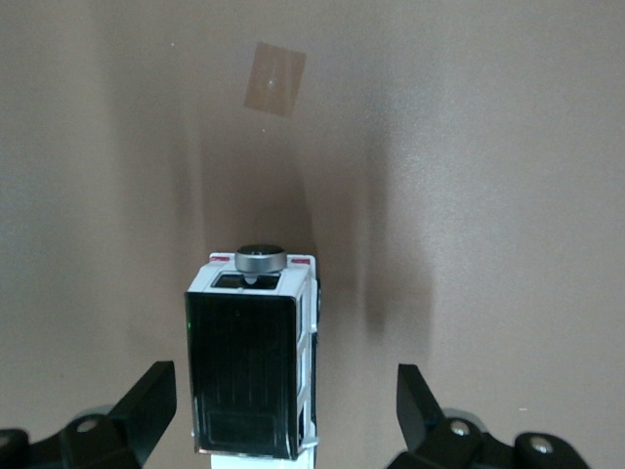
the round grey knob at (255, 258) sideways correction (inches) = left: 0.5
